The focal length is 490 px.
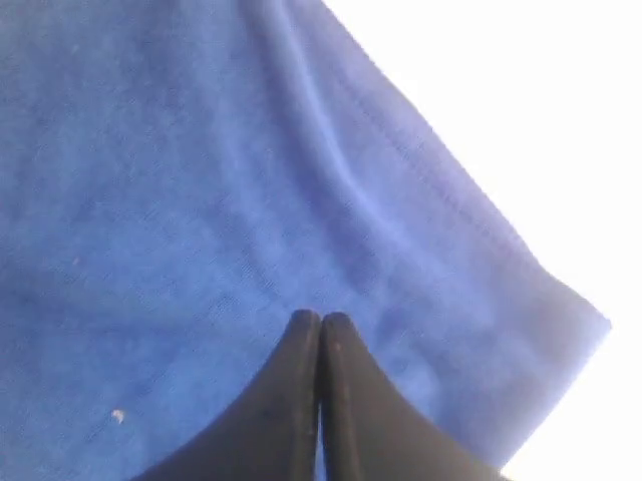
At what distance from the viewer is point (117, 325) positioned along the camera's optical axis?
0.210m

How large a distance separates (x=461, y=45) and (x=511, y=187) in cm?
7.5

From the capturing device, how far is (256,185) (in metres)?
0.219

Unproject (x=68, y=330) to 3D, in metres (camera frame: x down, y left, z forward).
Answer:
(0.046, 0.105, 0.209)

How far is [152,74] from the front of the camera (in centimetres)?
21.6

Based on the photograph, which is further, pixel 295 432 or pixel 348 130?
pixel 348 130

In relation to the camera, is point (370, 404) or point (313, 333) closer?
point (370, 404)

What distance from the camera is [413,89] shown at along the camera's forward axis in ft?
0.794

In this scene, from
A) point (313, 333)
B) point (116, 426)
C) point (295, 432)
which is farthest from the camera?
point (116, 426)

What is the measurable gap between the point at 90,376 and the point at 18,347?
0.103 ft

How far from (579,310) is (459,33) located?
0.486ft

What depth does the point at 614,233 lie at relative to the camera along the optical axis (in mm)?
248

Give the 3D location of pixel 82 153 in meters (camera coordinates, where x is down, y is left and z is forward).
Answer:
(-0.028, 0.101, 0.212)

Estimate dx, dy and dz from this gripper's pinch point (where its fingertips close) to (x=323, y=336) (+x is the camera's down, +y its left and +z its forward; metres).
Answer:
(-0.008, -0.001, -0.019)

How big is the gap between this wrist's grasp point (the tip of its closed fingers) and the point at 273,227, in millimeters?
105

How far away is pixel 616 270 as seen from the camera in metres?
0.246

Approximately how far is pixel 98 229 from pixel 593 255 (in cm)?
23.1

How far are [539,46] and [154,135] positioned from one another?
0.635 feet

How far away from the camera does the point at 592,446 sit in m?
0.237

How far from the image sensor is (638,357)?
9.60 inches

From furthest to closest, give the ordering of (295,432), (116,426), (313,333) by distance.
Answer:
(116,426) → (313,333) → (295,432)

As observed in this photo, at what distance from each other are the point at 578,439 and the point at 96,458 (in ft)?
0.710

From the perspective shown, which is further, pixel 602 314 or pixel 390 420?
pixel 602 314

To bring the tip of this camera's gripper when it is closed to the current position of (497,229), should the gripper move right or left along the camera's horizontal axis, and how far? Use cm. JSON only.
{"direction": "right", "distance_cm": 8.6}

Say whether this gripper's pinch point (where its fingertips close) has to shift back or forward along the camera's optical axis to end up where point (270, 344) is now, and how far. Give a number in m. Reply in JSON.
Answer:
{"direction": "forward", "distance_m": 0.095}

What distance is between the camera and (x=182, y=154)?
0.709 feet

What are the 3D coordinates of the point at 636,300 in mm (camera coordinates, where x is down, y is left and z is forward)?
(40, -156, 246)
